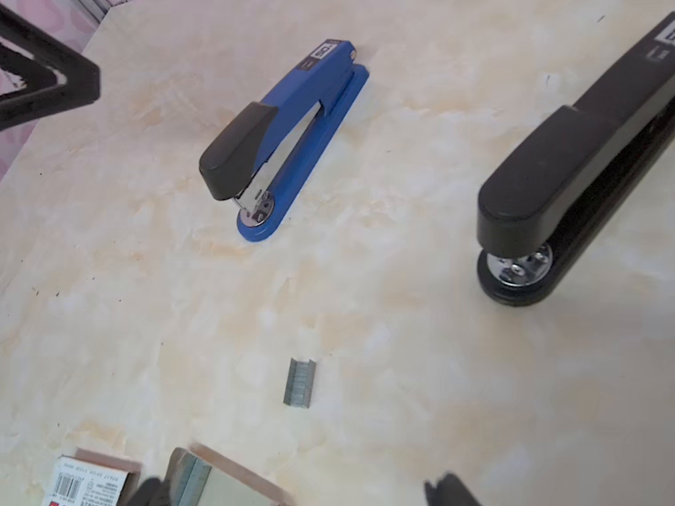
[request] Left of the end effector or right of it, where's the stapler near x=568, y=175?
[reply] Right, no doubt.
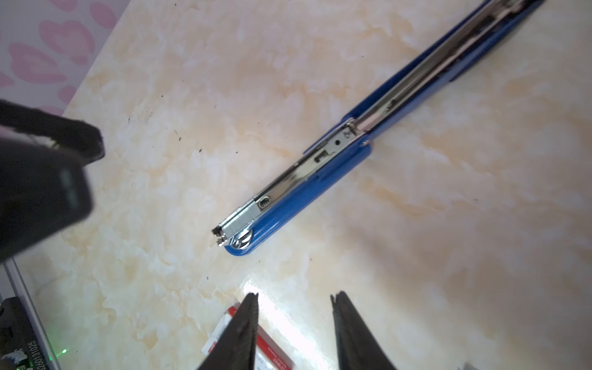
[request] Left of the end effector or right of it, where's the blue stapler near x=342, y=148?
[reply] Right, no doubt.
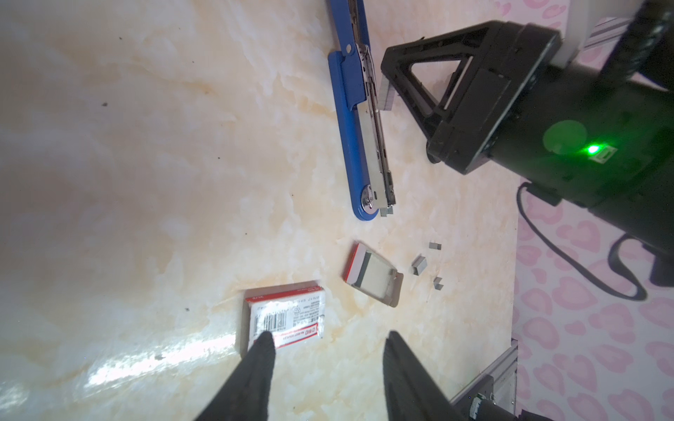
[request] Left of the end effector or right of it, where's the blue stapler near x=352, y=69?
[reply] Right, no doubt.
